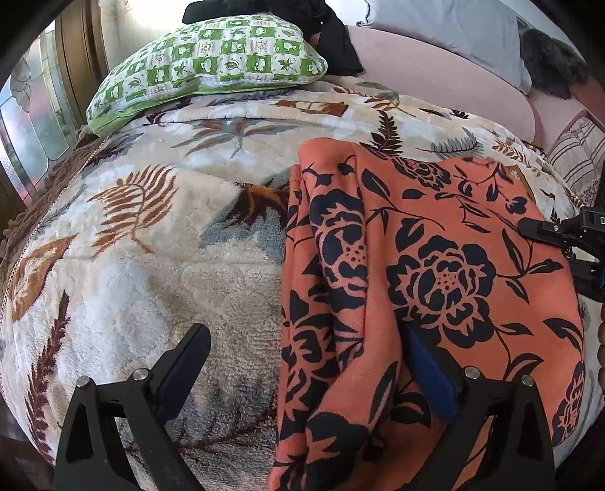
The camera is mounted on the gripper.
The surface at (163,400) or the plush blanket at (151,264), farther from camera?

The plush blanket at (151,264).

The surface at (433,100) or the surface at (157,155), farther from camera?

The surface at (433,100).

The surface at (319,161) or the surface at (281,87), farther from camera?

The surface at (281,87).

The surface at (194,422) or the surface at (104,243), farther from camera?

The surface at (104,243).

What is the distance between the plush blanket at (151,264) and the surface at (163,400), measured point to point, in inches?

4.3 in.

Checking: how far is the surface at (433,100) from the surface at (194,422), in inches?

27.3 in.

